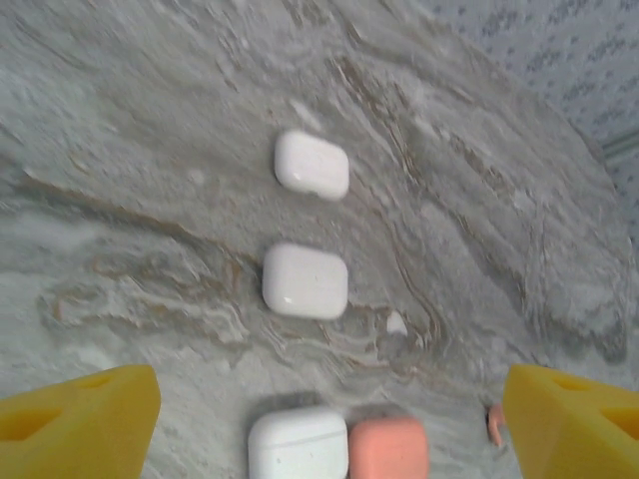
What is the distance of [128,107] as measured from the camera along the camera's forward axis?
0.227 m

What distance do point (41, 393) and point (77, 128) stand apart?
0.583 ft

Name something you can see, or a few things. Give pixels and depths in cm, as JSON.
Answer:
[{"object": "coral earbud", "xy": [494, 424], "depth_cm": 31.8}, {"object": "coral case", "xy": [389, 450], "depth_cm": 23.7}]

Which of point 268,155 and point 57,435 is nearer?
point 57,435

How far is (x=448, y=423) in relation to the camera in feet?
0.976

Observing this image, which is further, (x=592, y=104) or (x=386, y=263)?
(x=592, y=104)

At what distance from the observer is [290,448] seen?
0.202m

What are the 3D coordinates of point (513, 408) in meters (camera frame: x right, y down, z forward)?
(0.044, 0.038, 0.087)

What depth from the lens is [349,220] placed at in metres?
0.303

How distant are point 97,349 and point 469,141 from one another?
0.424m

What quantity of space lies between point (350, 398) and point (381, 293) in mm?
82

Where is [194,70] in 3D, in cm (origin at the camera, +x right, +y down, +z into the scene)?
(-8.3, -11.4, 26.1)

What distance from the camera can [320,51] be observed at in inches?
13.61

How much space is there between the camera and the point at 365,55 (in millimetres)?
384

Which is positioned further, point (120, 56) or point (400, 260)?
point (400, 260)

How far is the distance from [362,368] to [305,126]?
0.609ft

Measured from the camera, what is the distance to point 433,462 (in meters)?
0.276

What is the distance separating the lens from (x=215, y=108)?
0.859ft
